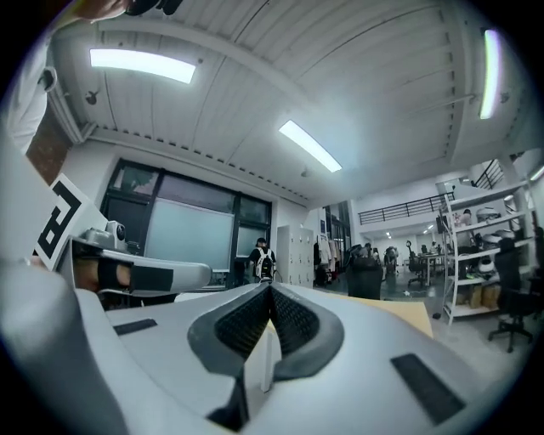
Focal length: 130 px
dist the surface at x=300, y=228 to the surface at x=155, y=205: 2.90 meters.
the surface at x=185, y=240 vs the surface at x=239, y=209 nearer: The surface at x=185, y=240.
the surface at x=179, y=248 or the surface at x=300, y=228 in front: The surface at x=179, y=248.
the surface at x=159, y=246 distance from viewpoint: 1.74 meters.
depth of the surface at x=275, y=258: 2.74 meters.
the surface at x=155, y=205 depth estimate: 1.78 meters.
